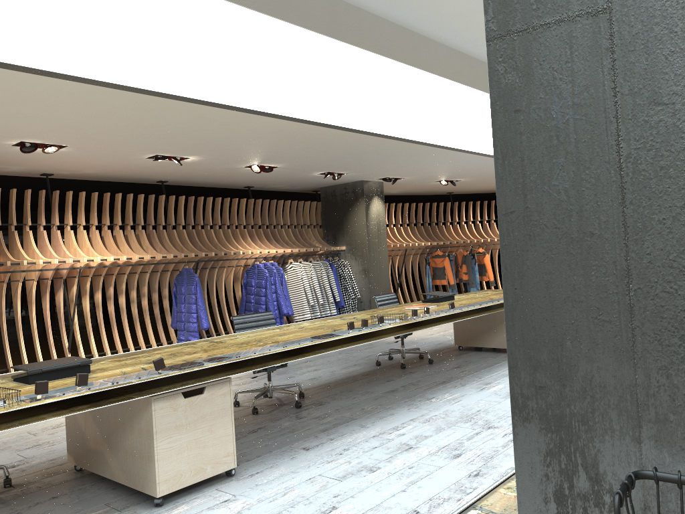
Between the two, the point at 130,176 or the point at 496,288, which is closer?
the point at 130,176

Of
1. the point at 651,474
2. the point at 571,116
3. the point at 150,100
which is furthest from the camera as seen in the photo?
the point at 150,100

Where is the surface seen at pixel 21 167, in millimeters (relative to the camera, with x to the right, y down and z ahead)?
(-4174, -1027, 7702)

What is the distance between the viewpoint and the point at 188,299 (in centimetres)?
874

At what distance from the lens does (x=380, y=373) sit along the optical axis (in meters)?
6.76

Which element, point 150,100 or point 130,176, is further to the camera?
point 130,176

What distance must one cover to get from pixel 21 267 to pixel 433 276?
28.3 ft

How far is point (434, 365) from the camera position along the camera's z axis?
702cm

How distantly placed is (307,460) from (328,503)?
736 mm

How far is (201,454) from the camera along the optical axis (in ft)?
11.8

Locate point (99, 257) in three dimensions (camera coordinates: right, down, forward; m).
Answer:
(-3.19, 0.14, 7.78)

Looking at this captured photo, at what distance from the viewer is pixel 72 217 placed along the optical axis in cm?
1478

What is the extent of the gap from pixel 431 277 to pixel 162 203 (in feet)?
21.9

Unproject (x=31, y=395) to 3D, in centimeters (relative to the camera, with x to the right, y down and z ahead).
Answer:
(-157, 75, 300)

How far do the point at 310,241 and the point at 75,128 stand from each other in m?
6.18

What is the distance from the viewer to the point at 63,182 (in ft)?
32.7

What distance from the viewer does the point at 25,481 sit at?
3935 millimetres

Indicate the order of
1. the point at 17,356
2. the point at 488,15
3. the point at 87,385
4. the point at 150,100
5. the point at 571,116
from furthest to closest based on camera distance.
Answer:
the point at 17,356 → the point at 150,100 → the point at 87,385 → the point at 488,15 → the point at 571,116

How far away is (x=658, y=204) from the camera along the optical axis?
0.86 metres

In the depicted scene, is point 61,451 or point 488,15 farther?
point 61,451

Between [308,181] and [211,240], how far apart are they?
6.80 ft

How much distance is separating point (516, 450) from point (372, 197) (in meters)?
10.5

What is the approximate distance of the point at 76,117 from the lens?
5412 mm
